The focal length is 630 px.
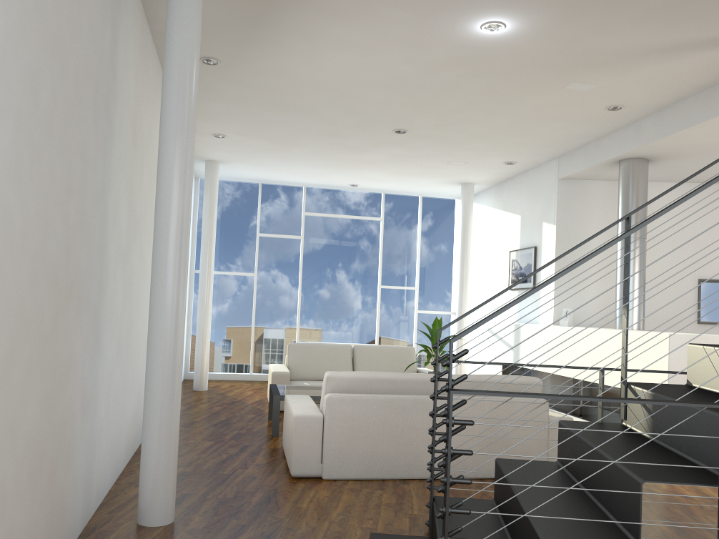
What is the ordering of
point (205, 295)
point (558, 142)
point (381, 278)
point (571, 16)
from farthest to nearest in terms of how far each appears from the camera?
point (381, 278)
point (205, 295)
point (558, 142)
point (571, 16)

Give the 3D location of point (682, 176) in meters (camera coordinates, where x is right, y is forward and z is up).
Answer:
(2.84, 5.59, 0.81)

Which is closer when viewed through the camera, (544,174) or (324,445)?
(324,445)

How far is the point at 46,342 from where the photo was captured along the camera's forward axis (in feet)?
6.10

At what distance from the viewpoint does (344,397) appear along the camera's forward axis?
132 inches

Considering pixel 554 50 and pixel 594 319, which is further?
pixel 594 319

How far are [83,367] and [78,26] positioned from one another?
1.19m

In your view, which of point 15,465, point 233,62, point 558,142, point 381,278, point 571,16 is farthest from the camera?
point 381,278

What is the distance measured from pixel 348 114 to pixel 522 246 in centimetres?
259

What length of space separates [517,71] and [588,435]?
8.10 feet

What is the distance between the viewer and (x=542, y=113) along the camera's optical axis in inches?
184

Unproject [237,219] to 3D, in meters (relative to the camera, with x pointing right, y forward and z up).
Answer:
(-1.48, 7.74, 0.60)

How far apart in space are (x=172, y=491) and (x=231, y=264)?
5269mm

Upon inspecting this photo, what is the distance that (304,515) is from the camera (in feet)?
9.00

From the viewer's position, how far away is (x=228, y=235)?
771 centimetres

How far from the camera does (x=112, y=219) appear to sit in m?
2.75

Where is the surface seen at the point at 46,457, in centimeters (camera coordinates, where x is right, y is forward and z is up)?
(-95, 191, -57)

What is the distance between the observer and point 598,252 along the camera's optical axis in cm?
166

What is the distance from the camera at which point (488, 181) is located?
7125 millimetres

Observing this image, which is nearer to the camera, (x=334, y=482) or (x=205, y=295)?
(x=334, y=482)

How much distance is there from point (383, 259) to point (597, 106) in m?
3.99

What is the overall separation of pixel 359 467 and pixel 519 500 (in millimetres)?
1500

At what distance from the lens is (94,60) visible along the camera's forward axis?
2.29m
